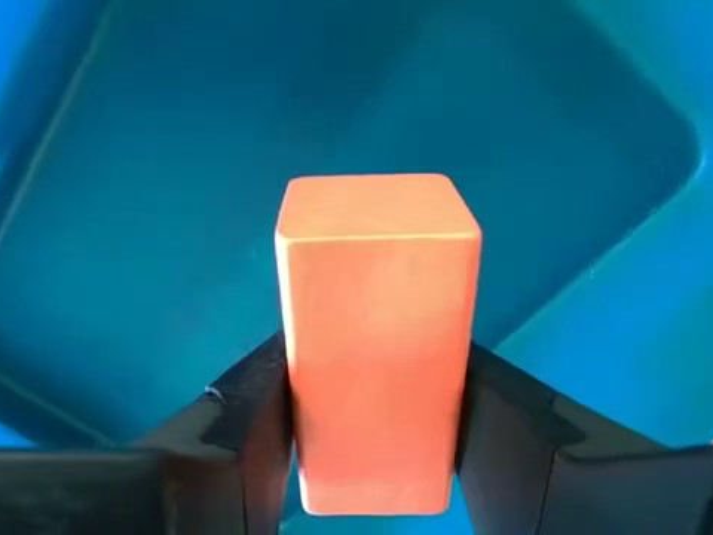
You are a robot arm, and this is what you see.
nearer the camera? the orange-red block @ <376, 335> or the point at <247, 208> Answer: the orange-red block @ <376, 335>
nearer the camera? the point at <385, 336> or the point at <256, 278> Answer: the point at <385, 336>
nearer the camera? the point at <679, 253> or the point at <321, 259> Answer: the point at <321, 259>
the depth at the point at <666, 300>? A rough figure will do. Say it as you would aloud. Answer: fourteen centimetres
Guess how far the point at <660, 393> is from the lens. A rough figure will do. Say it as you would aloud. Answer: twelve centimetres
